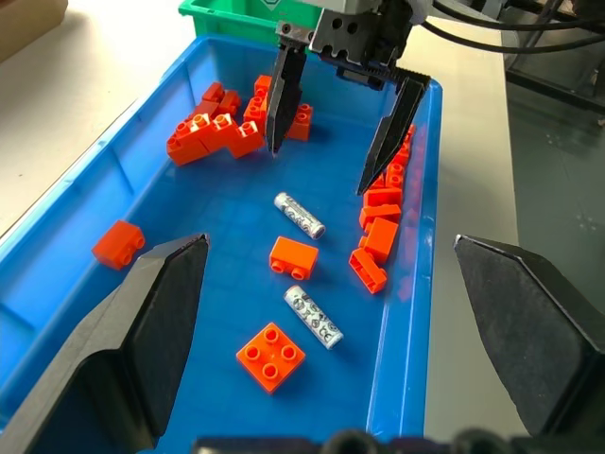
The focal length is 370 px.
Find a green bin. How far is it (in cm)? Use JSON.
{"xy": [250, 19], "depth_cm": 33.7}
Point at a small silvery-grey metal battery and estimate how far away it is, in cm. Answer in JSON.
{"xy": [305, 307], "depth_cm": 23.2}
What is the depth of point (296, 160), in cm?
32.8
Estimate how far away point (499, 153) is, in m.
0.364
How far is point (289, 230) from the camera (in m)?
0.282
